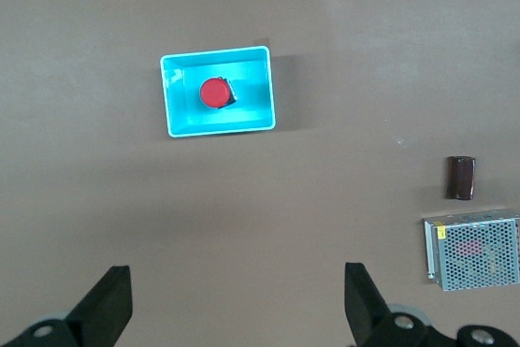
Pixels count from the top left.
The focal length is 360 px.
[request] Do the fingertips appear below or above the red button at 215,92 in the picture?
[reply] below
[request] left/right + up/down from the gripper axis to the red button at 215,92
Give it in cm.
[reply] left 4.9 centimeters, up 9.1 centimeters
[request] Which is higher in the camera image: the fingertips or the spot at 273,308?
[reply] the fingertips
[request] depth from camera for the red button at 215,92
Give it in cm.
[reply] 44.8 centimeters
